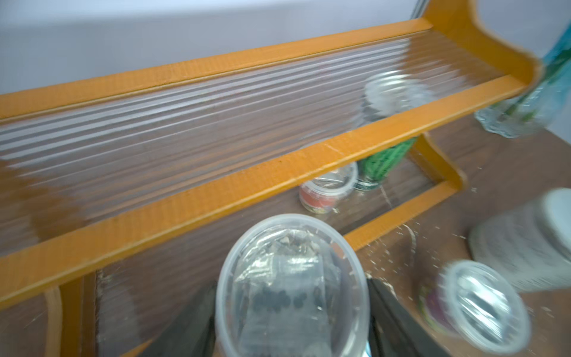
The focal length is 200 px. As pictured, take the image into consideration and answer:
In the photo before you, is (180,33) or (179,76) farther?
(180,33)

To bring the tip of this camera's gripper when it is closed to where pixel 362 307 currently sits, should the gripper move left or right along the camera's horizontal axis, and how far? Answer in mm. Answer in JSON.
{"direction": "right", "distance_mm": 30}

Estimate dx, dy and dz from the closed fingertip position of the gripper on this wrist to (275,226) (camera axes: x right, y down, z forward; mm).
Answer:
(-6, -27, 6)

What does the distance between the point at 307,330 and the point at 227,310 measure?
0.034m

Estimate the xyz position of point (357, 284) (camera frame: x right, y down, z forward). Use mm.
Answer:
(30, 43, 86)

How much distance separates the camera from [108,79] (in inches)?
6.61

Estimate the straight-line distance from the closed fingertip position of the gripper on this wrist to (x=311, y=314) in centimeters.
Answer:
1.5

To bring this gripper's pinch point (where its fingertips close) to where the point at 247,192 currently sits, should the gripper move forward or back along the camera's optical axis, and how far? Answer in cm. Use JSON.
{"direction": "forward", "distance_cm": 2.3}

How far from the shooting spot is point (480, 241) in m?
0.261

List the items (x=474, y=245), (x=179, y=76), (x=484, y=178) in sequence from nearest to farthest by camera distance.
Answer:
(x=179, y=76) < (x=474, y=245) < (x=484, y=178)

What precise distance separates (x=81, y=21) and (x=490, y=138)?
0.714 meters

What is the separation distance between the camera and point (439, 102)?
0.583 ft

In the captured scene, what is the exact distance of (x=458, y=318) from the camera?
0.176 meters

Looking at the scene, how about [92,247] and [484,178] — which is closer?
[92,247]

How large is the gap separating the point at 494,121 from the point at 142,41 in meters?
0.660

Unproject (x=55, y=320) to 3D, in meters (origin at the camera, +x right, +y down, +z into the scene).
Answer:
(-0.197, 0.114, 0.170)

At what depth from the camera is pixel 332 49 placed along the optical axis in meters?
0.217

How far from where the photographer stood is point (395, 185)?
313 millimetres

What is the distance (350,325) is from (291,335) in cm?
2.4

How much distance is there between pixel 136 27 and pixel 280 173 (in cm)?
38.0

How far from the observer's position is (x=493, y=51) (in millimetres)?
210

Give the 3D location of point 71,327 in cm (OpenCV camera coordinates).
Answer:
(-19.2, 12.5, 17.7)

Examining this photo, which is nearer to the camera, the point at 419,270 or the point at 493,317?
the point at 493,317

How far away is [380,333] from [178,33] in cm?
46.1

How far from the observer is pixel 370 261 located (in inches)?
10.13

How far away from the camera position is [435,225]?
289mm

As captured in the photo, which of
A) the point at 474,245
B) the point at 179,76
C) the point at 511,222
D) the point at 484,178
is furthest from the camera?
the point at 484,178
